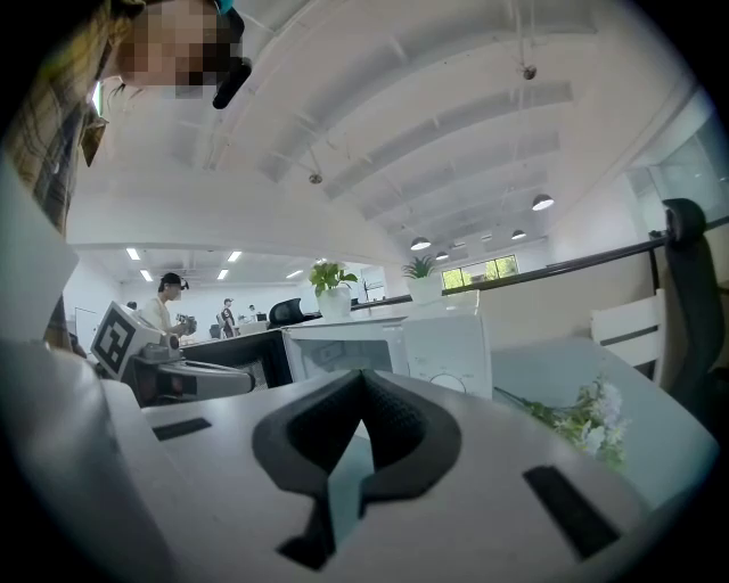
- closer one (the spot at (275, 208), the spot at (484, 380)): the spot at (484, 380)
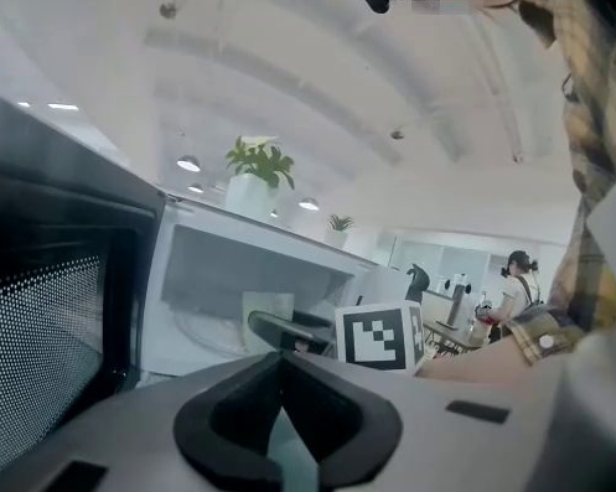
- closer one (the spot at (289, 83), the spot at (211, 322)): the spot at (211, 322)
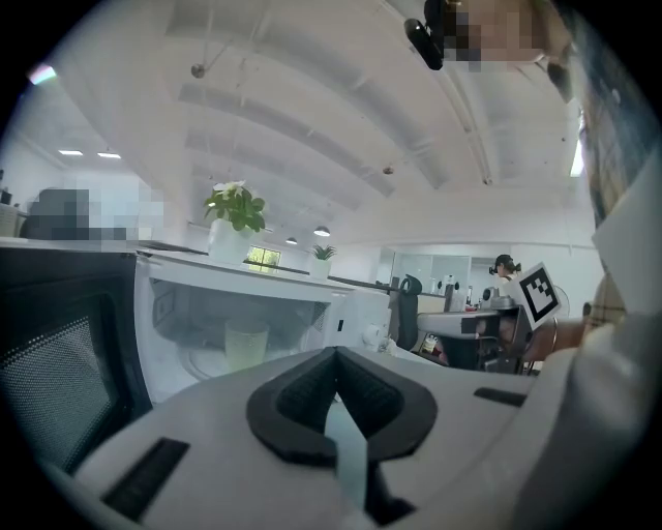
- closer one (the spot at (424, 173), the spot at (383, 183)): the spot at (424, 173)
